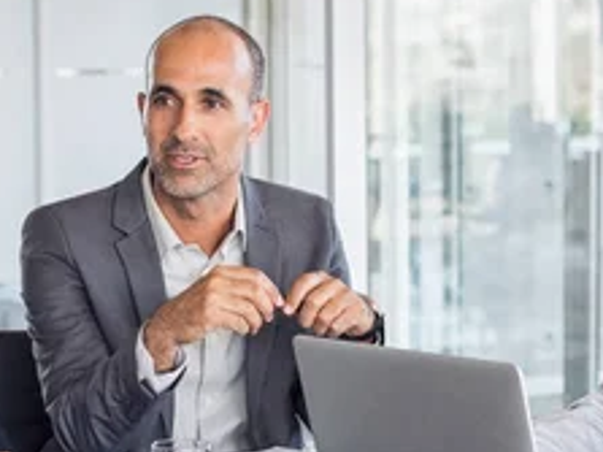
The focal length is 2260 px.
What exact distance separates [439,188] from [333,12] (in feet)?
1.85

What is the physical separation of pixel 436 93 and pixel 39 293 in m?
2.05

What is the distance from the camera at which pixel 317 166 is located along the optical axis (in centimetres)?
604

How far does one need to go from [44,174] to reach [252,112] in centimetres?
189

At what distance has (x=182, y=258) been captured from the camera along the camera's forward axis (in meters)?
3.80

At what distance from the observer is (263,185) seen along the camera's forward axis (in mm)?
3922

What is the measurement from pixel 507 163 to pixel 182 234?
204cm

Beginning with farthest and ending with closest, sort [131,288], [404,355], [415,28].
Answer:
[415,28] → [131,288] → [404,355]

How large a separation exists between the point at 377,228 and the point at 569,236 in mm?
540

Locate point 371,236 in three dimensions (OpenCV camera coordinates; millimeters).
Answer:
(172, 27, 5574)

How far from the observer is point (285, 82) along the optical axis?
6022mm

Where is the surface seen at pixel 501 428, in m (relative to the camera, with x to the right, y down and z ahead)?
(0.22, 0.23, 2.54)

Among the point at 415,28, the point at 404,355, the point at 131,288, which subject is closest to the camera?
the point at 404,355

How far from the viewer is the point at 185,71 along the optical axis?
382 cm

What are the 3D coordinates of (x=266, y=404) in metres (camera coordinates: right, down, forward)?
(-0.06, 0.29, 3.64)

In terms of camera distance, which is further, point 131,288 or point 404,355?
point 131,288

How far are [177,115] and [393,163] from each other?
1.81m

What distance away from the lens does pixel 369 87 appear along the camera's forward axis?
5.48m

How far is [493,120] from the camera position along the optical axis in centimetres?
571

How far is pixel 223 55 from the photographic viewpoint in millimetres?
3837

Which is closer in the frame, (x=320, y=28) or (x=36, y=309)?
(x=36, y=309)

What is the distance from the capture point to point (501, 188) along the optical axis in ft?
18.8

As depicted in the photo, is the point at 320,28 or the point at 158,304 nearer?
the point at 158,304
